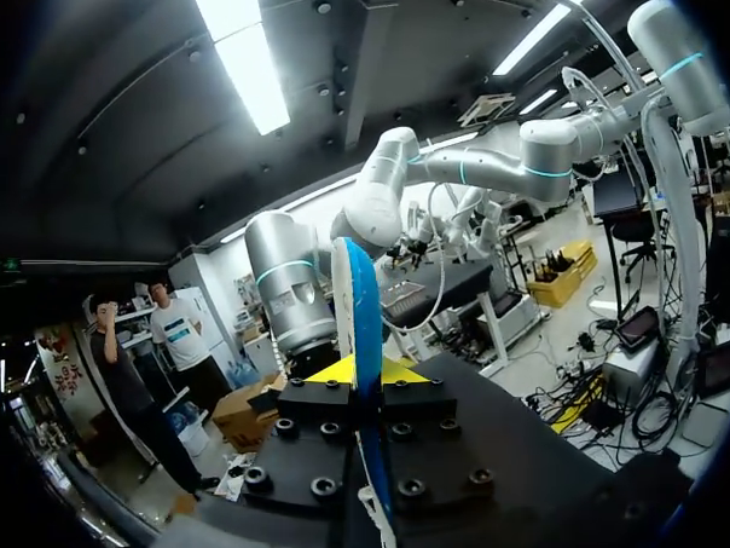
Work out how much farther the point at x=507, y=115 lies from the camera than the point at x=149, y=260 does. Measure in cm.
~114 centimeters
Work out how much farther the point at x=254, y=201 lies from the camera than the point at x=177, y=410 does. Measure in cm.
~218 centimeters
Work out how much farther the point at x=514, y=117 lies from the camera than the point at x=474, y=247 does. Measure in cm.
~266 centimeters
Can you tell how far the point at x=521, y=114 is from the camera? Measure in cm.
~441 centimeters
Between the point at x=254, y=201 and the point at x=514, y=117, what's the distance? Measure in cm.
~624 centimeters
